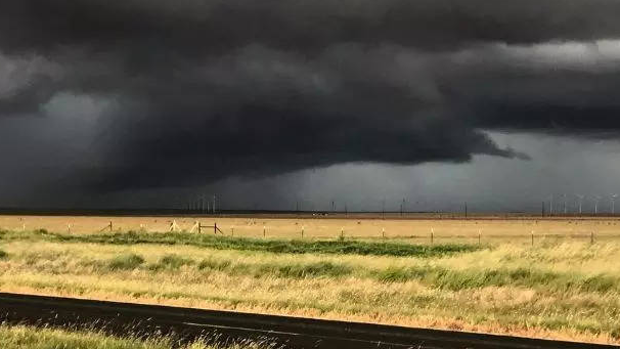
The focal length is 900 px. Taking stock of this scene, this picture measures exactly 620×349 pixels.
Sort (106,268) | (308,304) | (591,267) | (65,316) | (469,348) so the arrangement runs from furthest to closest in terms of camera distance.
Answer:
(106,268) > (591,267) > (308,304) > (65,316) > (469,348)

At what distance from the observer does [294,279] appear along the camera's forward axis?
42074 mm

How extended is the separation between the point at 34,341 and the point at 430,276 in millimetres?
25844

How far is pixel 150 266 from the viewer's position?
4930 centimetres

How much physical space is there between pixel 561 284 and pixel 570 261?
26.2ft

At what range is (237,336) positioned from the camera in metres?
22.5

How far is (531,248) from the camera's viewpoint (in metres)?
53.5

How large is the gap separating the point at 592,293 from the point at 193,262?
2282 centimetres

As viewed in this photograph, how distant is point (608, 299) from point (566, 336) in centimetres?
1011

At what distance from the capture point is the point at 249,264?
4858 centimetres

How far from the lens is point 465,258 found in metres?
47.7

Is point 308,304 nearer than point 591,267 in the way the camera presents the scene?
Yes

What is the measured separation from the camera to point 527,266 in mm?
42242

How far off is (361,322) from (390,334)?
104 inches

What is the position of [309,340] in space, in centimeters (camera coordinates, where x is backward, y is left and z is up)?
(-2219, 0, -401)

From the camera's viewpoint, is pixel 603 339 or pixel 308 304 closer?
pixel 603 339

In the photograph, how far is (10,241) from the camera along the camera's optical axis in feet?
258

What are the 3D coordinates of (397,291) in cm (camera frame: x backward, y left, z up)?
(-3718, -360, -476)

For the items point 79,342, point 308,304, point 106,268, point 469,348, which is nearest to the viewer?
point 79,342

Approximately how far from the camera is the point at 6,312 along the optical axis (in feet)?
88.0

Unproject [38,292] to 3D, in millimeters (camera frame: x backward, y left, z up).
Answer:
(-34874, 10356, -4457)

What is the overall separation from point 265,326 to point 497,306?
11.4 m

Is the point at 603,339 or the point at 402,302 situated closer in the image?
the point at 603,339
